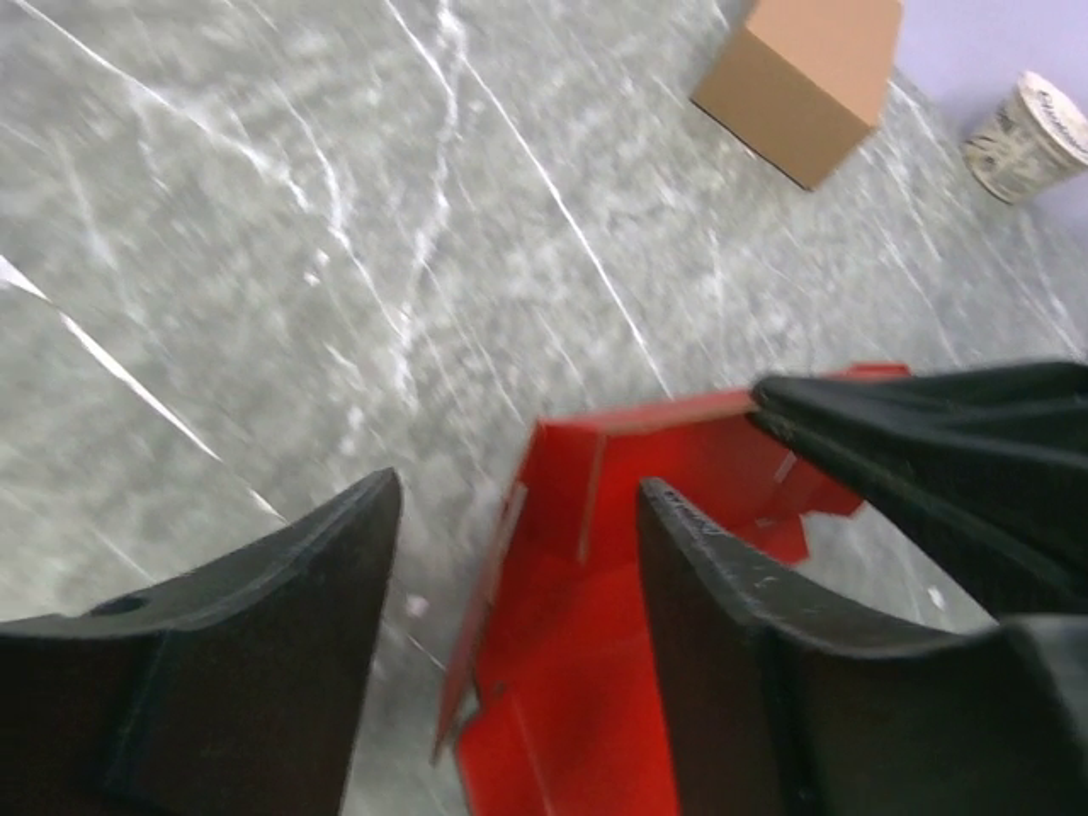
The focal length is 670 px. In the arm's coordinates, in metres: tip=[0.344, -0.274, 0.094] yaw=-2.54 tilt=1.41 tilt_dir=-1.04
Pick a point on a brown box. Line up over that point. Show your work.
Brown box: at (794, 84)
Going straight down, the gripper lands at: (426, 577)
Error right in the image ≈ 0.163 m
Error up in the image ≈ 0.275 m
Image right, in the arm's axes = (cos(yaw), sin(yaw)) = (cos(-2.54), sin(-2.54)) = (-0.824, -0.566)
Image up, in the arm's axes = (-sin(yaw), cos(yaw)) = (0.566, -0.824)
Move = error right · image right + error up · image up = 0.163 · (-0.824, -0.566) + 0.275 · (0.566, -0.824) = (0.021, -0.319) m
New position = tip + move = (0.344, -0.274) + (0.021, -0.319) = (0.365, -0.593) m
Length of the move = √(0.021² + (-0.319)²) = 0.320 m
Lined up before moving (within 0.02 m)? 0.320 ≥ 0.02, so no
